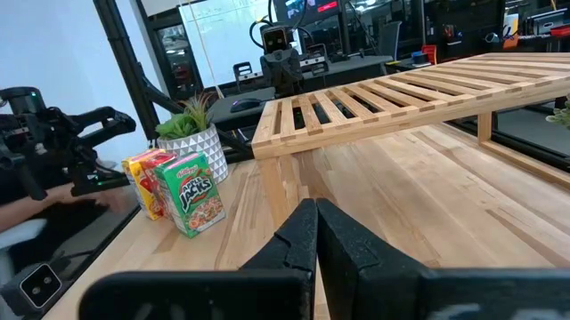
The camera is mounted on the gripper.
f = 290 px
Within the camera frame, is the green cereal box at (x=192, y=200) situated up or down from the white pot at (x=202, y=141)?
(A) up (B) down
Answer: B
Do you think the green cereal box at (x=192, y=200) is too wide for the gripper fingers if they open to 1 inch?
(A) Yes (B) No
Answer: A
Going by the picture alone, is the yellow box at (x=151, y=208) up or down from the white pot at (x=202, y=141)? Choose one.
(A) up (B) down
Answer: B
